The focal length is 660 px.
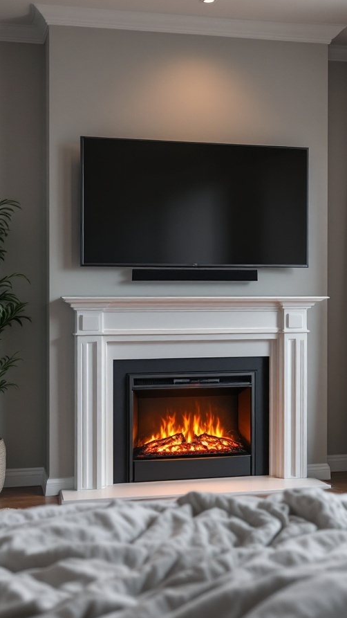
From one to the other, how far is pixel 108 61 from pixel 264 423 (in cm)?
250

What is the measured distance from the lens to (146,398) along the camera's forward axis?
4.30m

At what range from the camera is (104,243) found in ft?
13.2

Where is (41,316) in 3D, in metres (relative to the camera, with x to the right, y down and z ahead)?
(-0.87, 0.05, 4.36)

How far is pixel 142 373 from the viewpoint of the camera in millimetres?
4171

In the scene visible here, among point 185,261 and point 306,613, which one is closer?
point 306,613

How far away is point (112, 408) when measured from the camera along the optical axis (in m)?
4.11

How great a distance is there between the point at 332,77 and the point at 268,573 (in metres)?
4.15

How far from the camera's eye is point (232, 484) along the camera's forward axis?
4.11m

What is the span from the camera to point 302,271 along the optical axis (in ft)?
14.5

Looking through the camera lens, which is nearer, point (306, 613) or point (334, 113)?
point (306, 613)

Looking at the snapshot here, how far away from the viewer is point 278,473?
429 cm

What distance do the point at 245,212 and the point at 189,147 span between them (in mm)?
540

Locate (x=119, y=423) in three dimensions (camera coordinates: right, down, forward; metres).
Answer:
(-0.34, 0.71, 4.14)

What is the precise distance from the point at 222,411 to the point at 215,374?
0.33 metres

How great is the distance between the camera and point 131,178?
4095 millimetres

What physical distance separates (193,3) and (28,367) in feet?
8.11

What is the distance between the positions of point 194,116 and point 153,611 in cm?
355

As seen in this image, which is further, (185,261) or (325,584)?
(185,261)

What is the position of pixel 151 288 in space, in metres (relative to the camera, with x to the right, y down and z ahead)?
(-0.14, -0.13, 4.18)

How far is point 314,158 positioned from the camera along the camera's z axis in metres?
4.44
